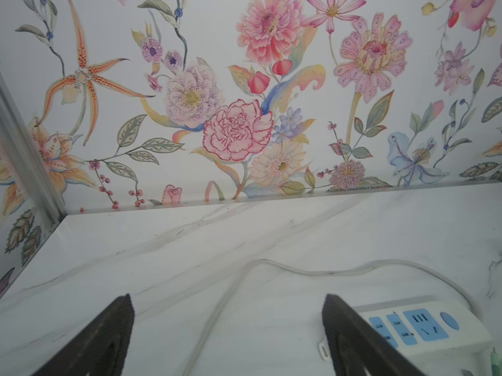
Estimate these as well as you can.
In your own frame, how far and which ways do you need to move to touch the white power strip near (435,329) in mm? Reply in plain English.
252 millimeters right, 183 millimeters down and 104 millimeters forward to reach the white power strip near (435,329).

